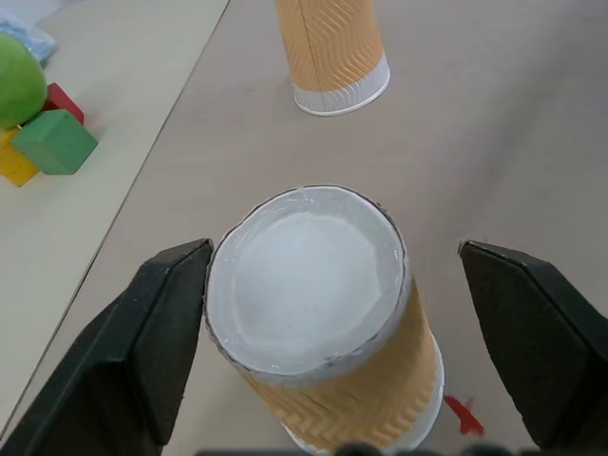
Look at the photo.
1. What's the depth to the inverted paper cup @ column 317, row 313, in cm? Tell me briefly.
8.3 cm or so.
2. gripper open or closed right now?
open
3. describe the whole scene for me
A wrist camera looks down at a grey-brown surface, with black gripper fingers on either side of an upside-down tan ribbed paper cup. A second similar cup stands further back, and a small red mark is on the surface near the right finger. On a pale area at left there are some colored blocks, a round green object and a bit of light blue material.
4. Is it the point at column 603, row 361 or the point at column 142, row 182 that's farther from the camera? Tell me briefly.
Looks like the point at column 142, row 182.
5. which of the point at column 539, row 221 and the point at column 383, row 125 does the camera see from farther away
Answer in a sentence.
My answer is the point at column 383, row 125.
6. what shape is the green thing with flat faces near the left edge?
a cube
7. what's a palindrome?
It's a word or phrase that reads the same forwards and backwards, like "level".
